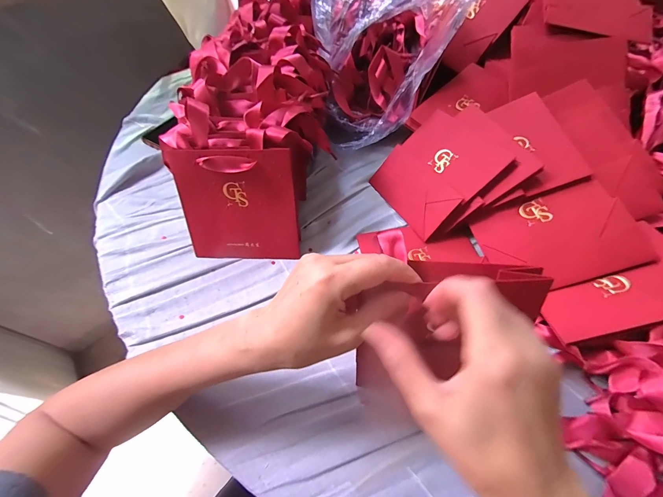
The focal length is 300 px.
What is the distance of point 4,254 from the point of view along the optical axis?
0.94 m

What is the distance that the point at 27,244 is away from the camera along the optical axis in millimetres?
964

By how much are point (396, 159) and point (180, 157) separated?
284mm

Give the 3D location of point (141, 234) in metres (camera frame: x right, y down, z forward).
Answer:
(-0.273, -0.020, 0.429)

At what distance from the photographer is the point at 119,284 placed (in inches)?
15.03

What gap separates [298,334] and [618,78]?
0.53 metres

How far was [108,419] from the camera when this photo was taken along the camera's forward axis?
23.9cm

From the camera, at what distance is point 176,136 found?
32.9 centimetres

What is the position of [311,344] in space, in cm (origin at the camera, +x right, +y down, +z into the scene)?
(-1.3, 6.3, 19.4)

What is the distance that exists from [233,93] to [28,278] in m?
1.14

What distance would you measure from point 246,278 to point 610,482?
0.39m

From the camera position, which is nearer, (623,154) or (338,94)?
(623,154)

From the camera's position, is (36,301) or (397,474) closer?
(397,474)

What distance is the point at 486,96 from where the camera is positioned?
1.484 ft

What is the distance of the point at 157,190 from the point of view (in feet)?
1.57

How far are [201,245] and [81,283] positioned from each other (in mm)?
1085

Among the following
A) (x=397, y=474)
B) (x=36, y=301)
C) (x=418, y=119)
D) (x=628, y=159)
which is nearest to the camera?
(x=397, y=474)

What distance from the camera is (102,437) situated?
0.25 meters

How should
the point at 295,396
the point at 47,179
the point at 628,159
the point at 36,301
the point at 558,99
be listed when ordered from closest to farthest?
the point at 295,396 < the point at 628,159 < the point at 558,99 < the point at 47,179 < the point at 36,301

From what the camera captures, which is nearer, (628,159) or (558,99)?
(628,159)

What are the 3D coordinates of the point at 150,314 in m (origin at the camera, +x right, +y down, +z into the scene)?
(-0.216, 0.079, 0.355)

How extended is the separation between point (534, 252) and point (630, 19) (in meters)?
0.37

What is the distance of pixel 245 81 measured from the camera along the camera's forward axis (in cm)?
37.7
